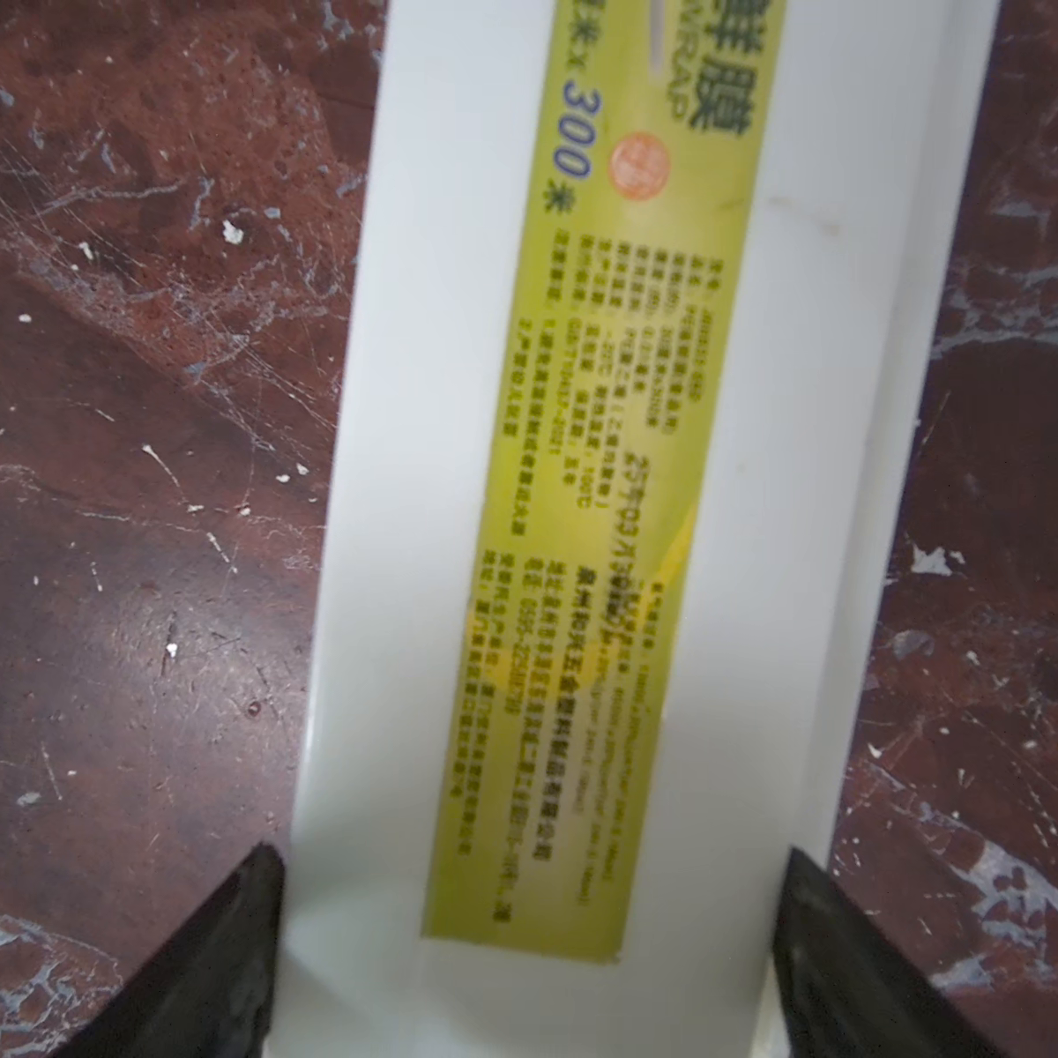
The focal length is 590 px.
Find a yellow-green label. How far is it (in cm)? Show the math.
Location: (654, 112)
Edge pixels: (493, 450), (700, 483)
Size in pixels = √((700 - 493)² + (483 - 450)²) = 210 px
Real size ≈ 2.9 cm
Depth = focal length · real size / size in pixels = 590 · 2.9 / 210 = 8.1 cm
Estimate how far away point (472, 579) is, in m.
0.081
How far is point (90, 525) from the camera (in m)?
0.177
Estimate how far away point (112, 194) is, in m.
0.170
